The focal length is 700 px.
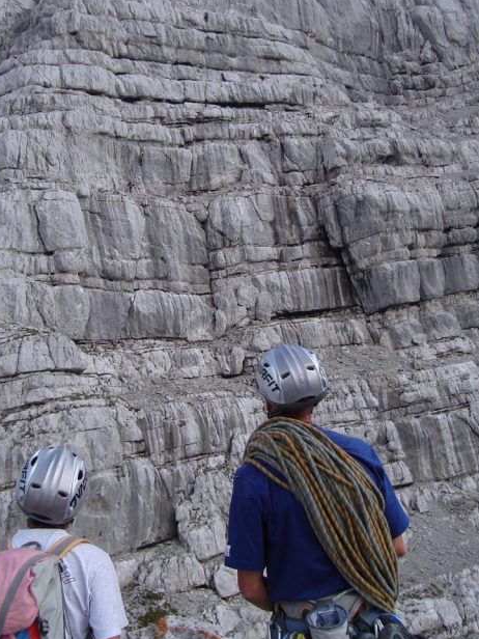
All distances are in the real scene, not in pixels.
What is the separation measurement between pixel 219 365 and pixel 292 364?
73.8 ft

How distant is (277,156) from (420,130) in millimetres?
10284

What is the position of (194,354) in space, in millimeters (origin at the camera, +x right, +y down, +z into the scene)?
(-1758, 1303, 27193)

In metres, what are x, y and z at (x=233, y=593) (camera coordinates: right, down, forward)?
(-0.21, 7.67, 20.73)

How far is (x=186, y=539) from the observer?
21618mm

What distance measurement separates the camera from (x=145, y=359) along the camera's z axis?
2615 cm

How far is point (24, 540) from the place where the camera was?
15.0 ft

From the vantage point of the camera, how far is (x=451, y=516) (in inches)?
1035

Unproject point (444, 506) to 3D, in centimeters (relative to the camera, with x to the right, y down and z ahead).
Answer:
(727, 661, 2657)

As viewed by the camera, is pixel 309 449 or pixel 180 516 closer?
pixel 309 449

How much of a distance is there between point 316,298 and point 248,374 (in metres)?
5.58

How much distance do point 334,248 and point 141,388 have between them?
39.0 feet

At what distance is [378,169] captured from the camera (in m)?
33.7

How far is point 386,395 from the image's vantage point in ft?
91.5

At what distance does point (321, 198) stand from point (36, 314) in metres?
14.5

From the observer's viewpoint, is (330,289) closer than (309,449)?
No

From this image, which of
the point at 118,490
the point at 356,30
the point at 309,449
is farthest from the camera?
the point at 356,30

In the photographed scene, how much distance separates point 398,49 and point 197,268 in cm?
2602

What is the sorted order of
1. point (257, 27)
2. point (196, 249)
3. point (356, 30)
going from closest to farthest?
point (196, 249) → point (257, 27) → point (356, 30)

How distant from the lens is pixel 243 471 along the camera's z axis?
4720 millimetres

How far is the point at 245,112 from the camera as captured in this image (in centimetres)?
3403

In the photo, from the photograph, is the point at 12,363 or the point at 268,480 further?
the point at 12,363

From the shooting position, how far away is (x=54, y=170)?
90.1 feet
